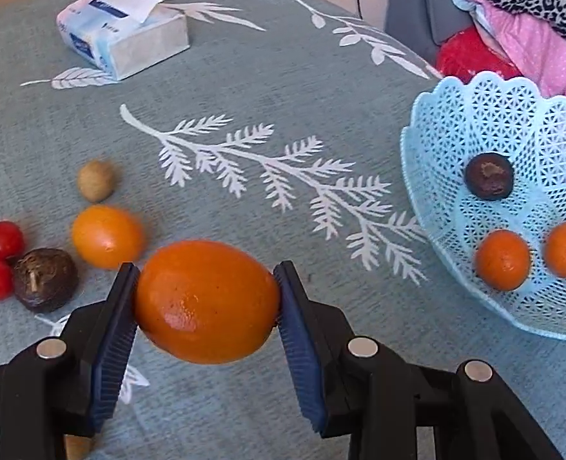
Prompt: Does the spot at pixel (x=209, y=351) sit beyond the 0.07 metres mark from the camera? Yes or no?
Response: Yes.

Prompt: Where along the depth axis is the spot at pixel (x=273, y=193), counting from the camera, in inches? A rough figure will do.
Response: About 11 inches.

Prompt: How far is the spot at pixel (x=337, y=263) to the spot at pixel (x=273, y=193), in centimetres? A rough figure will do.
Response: About 7 centimetres.

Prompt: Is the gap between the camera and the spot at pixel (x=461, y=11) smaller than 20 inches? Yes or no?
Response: No.

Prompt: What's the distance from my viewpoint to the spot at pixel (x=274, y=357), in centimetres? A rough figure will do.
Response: About 20 centimetres.

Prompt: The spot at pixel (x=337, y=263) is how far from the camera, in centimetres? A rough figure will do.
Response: About 24 centimetres.

